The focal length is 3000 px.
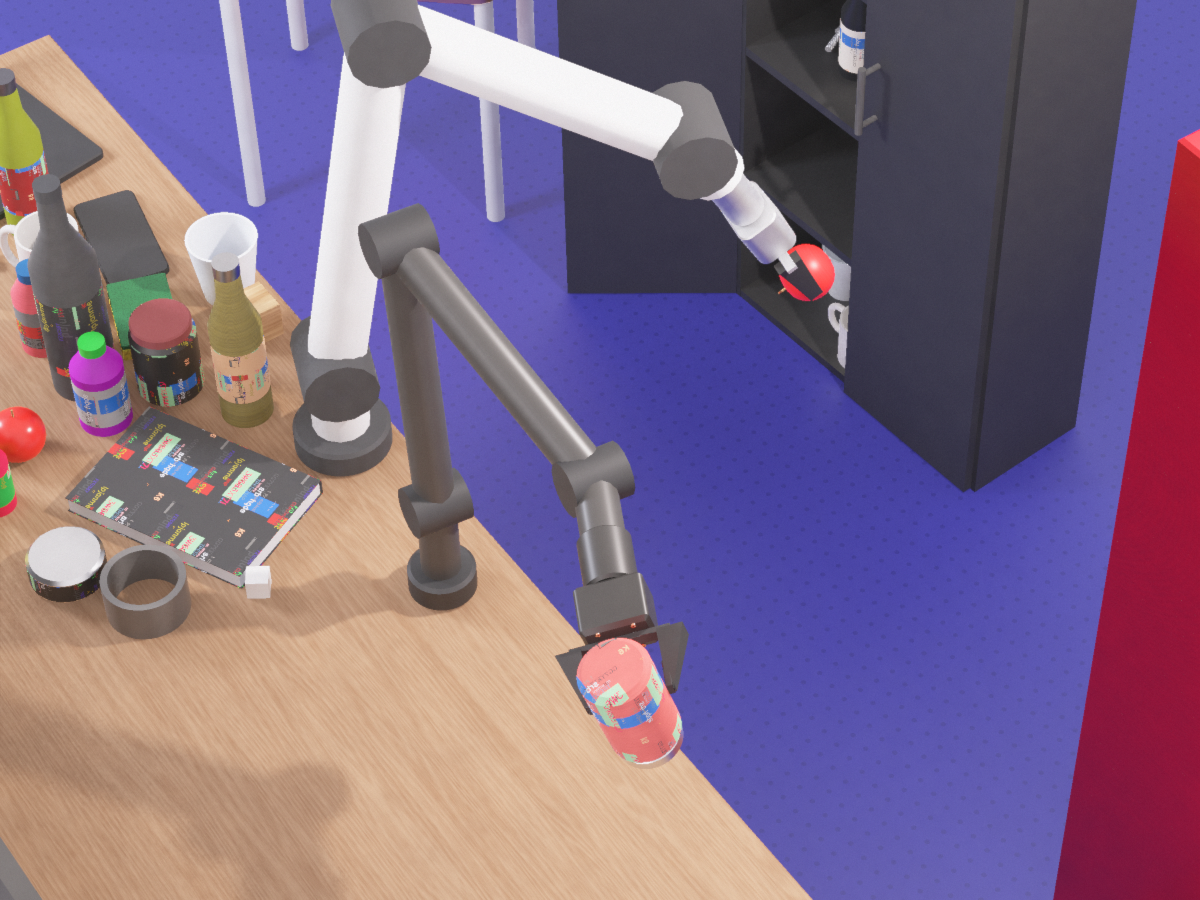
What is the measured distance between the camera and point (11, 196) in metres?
3.55

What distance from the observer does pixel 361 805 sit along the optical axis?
119.23 inches

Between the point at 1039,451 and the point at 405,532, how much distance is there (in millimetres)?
1356

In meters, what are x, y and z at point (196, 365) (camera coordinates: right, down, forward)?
(-0.455, -0.095, 3.386)

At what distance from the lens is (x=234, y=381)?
3.33m

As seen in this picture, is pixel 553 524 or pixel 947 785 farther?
pixel 553 524

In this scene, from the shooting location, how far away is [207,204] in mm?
4716

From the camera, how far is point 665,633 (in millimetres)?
2742

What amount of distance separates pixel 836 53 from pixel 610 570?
5.202 feet

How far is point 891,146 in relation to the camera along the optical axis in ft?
13.10

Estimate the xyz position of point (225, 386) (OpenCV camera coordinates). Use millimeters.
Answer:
(-417, -71, 3340)

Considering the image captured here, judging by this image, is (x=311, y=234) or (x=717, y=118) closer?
(x=717, y=118)

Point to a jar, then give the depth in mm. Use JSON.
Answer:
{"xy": [630, 703], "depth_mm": 2657}

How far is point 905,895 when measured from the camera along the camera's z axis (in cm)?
381.8

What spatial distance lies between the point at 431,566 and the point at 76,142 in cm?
86.8

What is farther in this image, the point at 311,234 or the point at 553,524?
the point at 311,234

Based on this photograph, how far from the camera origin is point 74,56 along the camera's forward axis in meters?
4.97

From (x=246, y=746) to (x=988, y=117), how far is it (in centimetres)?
131.9
